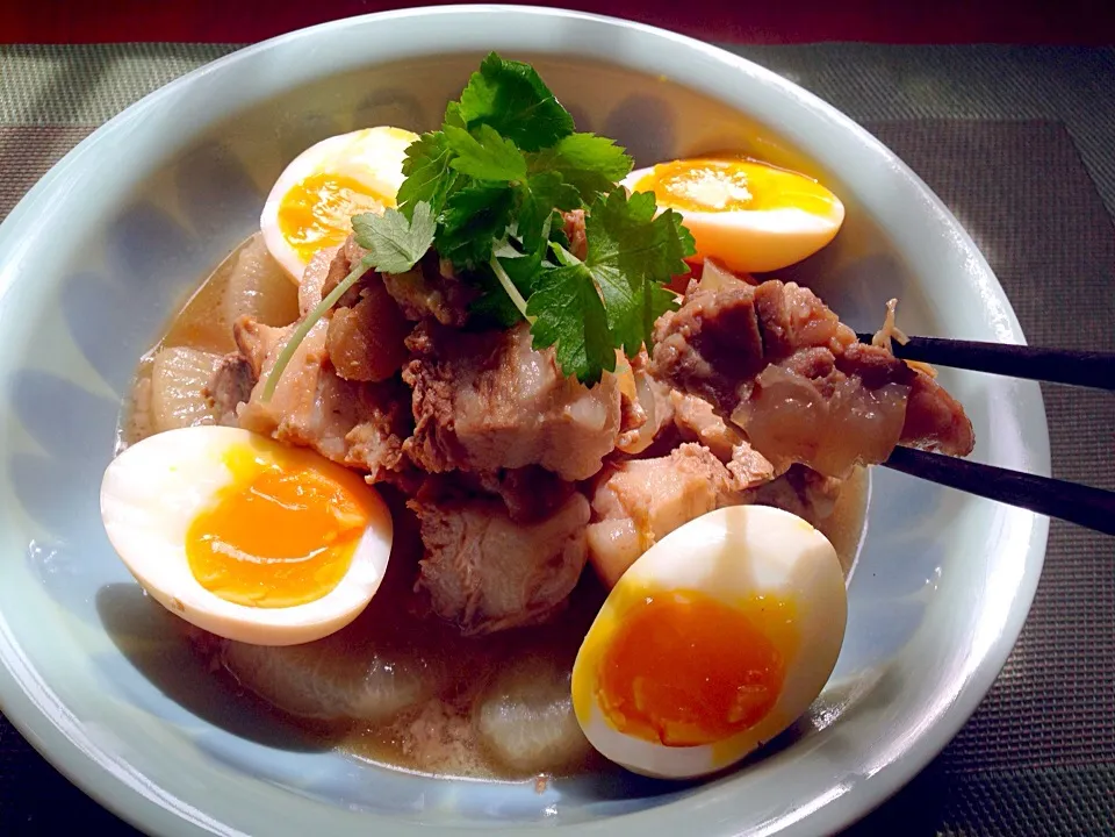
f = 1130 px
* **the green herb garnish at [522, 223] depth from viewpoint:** 0.20 metres
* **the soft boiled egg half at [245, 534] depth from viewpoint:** 0.22 metres
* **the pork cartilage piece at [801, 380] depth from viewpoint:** 0.19 metres
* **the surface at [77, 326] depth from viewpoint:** 0.24 metres
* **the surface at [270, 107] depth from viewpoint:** 0.27 metres
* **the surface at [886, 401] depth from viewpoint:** 0.19 metres
